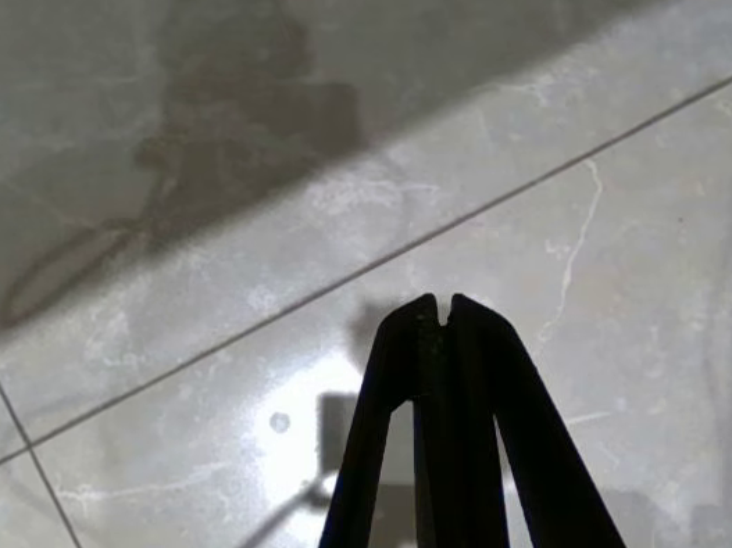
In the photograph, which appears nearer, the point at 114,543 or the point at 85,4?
the point at 114,543

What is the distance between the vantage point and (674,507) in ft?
2.020

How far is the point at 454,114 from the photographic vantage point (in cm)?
66.6

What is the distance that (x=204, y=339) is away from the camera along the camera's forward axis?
0.638 meters

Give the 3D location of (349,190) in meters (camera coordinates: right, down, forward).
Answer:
(-0.012, -0.057, 0.657)

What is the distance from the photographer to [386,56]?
67.4 cm

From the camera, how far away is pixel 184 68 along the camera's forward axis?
2.210ft

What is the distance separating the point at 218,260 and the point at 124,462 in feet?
0.515

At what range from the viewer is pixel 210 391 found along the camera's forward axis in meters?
0.632

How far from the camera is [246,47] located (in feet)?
2.219

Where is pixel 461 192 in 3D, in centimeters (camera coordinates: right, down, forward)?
(6.8, -5.6, 65.6)

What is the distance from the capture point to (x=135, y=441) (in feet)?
2.051

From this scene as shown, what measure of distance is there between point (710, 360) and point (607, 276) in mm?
93

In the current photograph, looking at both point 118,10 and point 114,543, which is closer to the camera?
point 114,543

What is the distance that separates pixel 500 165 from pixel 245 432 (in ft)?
0.858

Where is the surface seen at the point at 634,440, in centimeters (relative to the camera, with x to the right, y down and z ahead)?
(18.7, 11.7, 62.4)

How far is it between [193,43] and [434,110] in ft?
0.591

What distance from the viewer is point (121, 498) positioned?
0.618 m

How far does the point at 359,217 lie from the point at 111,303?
0.185 m

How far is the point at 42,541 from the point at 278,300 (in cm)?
23.5
